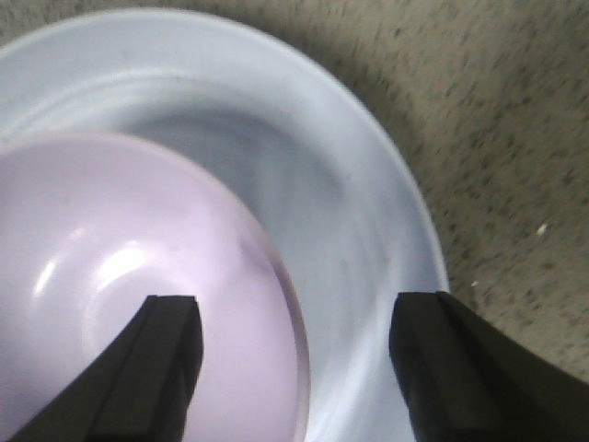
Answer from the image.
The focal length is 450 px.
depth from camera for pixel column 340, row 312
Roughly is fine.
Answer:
About 172 millimeters
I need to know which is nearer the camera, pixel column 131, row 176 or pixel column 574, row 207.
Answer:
Pixel column 131, row 176
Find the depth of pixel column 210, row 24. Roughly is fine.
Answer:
About 174 millimeters
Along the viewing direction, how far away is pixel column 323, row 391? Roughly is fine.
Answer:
About 172 millimeters
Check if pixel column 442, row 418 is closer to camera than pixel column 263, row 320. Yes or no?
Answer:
Yes
